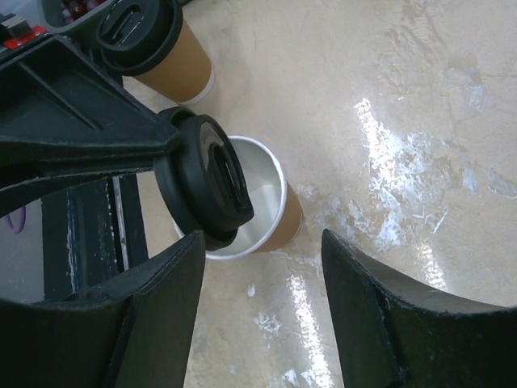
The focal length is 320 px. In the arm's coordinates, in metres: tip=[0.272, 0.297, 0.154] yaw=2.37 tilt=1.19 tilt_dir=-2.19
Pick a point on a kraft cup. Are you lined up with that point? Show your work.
Kraft cup: at (275, 224)
Spot straight below the gripper: (320, 262)
Offset right in the image ≈ -0.012 m
Offset up in the image ≈ 0.018 m
Image right, in the arm's axes = (cos(yaw), sin(yaw)) = (cos(2.37), sin(2.37)) = (-0.717, 0.697)
Image up, in the arm's axes = (-sin(yaw), cos(yaw)) = (-0.697, -0.717)
Move = offset right × image right + offset up × image up = -0.012 × (-0.717, 0.697) + 0.018 × (-0.697, -0.717) = (-0.004, -0.021) m
Target = tip + move = (0.272, 0.297) + (-0.004, -0.021) = (0.268, 0.276) m
Distance to move = √((-0.004)² + (-0.021)²) = 0.021 m
Lined up (within 0.02 m)? 0.021 ≥ 0.02, so no
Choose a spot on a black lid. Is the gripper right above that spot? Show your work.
Black lid: at (139, 31)
Spot straight below the gripper: (320, 262)
Offset right in the image ≈ -0.127 m
Offset up in the image ≈ 0.191 m
Image right, in the arm's axes = (cos(yaw), sin(yaw)) = (cos(2.37), sin(2.37)) = (-0.717, 0.697)
Image up, in the arm's axes = (-sin(yaw), cos(yaw)) = (-0.697, -0.717)
Move = offset right × image right + offset up × image up = -0.127 × (-0.717, 0.697) + 0.191 × (-0.697, -0.717) = (-0.042, -0.225) m
Target = tip + move = (0.272, 0.297) + (-0.042, -0.225) = (0.230, 0.072) m
Distance to move = √((-0.042)² + (-0.225)²) = 0.229 m
Lined up (within 0.02 m)? 0.229 ≥ 0.02, so no
